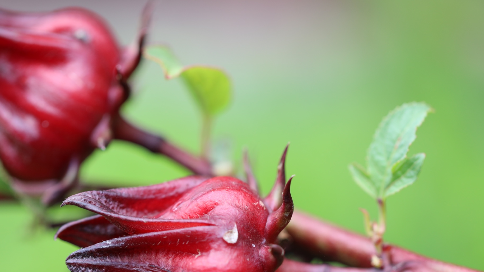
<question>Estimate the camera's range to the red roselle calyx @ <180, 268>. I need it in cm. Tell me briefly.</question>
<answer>The camera sees the red roselle calyx @ <180, 268> at a depth of 19.2 cm.</answer>
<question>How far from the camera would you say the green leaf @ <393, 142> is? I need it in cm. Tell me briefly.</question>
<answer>The green leaf @ <393, 142> appears at a camera distance of 21.0 cm.</answer>
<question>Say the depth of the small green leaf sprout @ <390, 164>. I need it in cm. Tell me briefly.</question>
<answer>In camera coordinates, the small green leaf sprout @ <390, 164> has a depth of 21.0 cm.</answer>
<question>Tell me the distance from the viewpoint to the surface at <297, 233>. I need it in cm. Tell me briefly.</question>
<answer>The camera is separated from the surface at <297, 233> by 21.3 cm.</answer>
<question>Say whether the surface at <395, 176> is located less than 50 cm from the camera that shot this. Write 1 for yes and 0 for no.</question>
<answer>1</answer>
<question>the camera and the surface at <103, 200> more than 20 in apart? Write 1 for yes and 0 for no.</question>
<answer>0</answer>
